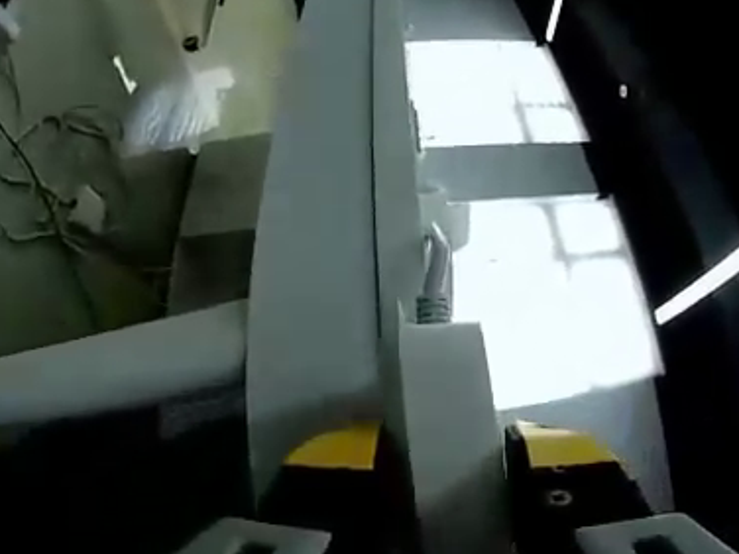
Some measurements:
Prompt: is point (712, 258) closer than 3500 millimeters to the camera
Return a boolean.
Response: True

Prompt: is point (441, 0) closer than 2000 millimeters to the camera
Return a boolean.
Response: False

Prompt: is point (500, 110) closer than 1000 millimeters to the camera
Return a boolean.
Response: False

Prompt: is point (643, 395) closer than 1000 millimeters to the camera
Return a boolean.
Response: False

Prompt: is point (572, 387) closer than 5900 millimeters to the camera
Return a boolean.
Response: True

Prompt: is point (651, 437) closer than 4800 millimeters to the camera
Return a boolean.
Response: True

